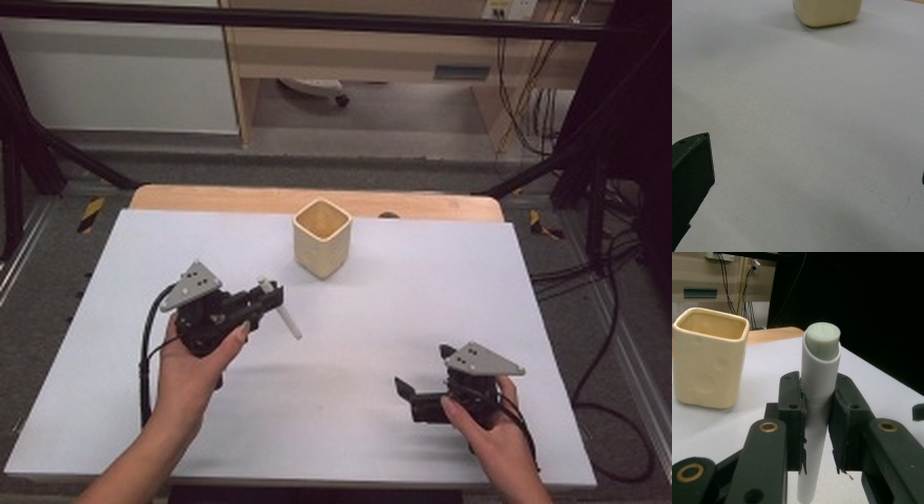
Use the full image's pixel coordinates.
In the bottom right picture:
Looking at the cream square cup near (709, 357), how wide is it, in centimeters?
8.0 centimeters
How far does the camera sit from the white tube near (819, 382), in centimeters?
Its depth is about 8.6 centimeters.
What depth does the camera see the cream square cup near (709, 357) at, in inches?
The cream square cup near (709, 357) sits about 10.2 inches away.
